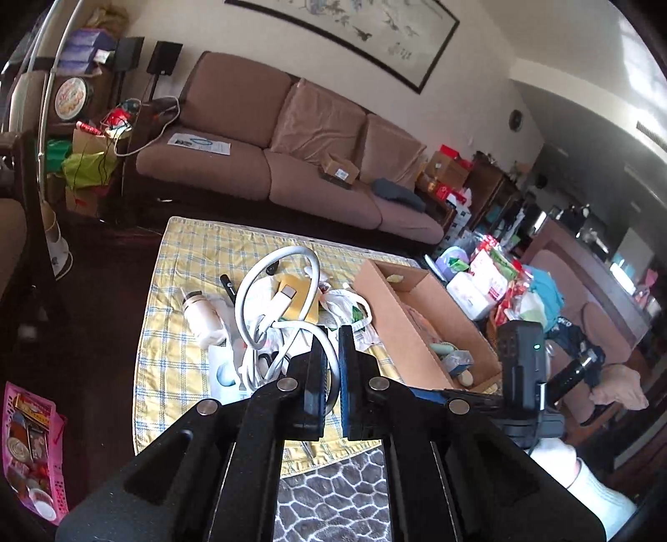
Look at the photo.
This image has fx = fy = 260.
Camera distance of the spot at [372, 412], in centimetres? That's 7.3 cm.
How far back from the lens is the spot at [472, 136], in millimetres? It's about 2224 mm away.
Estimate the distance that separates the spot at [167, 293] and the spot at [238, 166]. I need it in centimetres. That's roughly 78.5 cm.
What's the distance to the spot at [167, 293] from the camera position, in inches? Roughly 14.1 in.
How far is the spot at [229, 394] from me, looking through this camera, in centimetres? It's about 28.7 cm away.
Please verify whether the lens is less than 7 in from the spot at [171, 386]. Nope.
